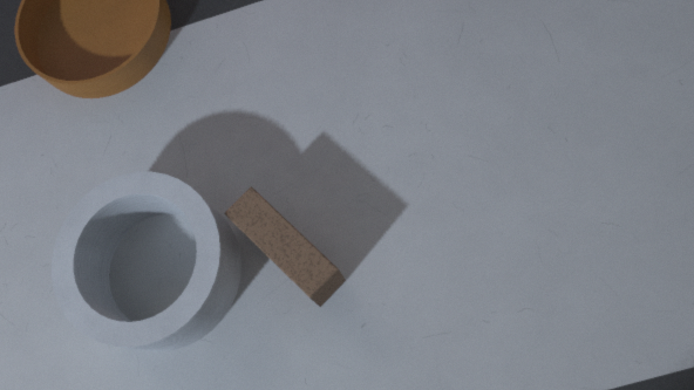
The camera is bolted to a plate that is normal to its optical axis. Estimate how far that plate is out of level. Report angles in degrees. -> approx. 17°
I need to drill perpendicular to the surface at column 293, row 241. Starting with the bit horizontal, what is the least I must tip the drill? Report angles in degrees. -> approx. 90°
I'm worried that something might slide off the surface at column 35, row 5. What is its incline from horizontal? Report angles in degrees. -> approx. 88°
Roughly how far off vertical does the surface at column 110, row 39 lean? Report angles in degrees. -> approx. 90°
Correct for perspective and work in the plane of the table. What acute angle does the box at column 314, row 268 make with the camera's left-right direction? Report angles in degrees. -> approx. 44°
